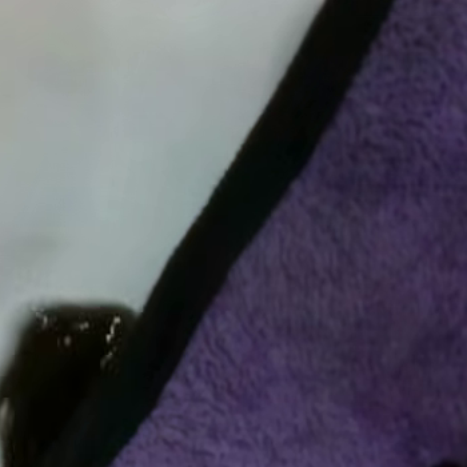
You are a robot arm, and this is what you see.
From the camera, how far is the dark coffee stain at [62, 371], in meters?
0.135 meters.
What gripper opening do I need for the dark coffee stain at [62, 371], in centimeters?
1.4 centimeters.
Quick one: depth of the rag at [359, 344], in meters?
0.135 meters.
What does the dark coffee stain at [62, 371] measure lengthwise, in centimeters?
3.2 centimeters.
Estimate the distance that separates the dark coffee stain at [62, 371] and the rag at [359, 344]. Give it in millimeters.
50 millimeters.
